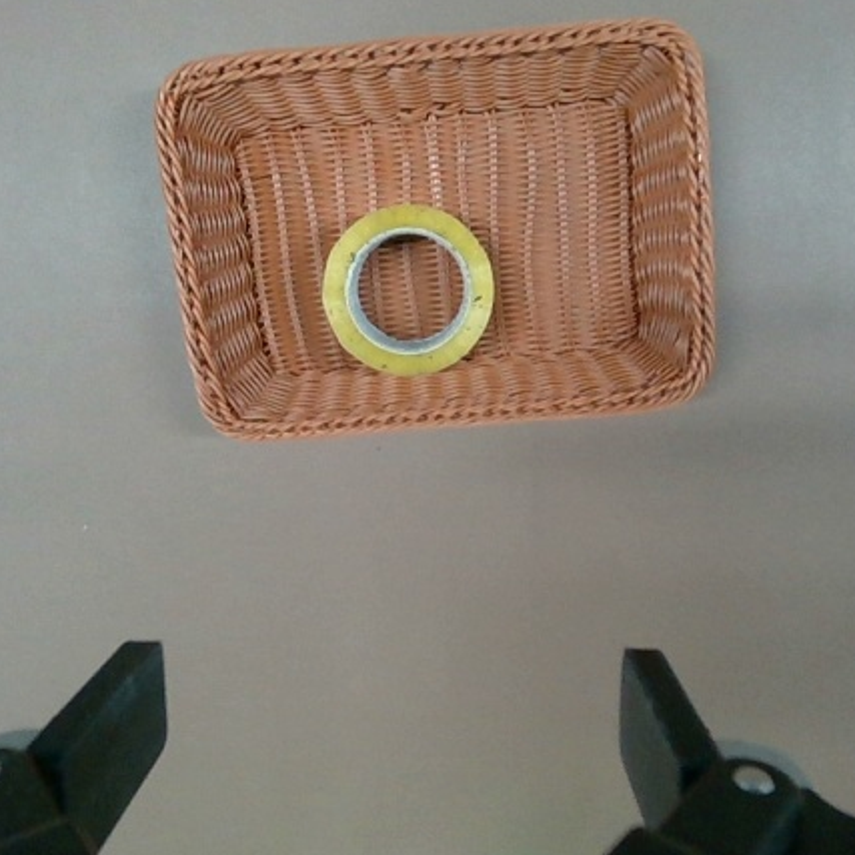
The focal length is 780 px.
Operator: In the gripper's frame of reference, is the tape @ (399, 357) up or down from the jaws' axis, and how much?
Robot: 5.7 centimeters up
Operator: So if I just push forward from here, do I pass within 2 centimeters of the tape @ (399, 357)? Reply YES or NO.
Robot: NO
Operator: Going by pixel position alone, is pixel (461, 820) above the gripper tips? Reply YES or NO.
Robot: NO
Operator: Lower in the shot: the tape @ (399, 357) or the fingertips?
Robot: the fingertips
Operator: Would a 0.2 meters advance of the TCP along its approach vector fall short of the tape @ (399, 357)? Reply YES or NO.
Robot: YES
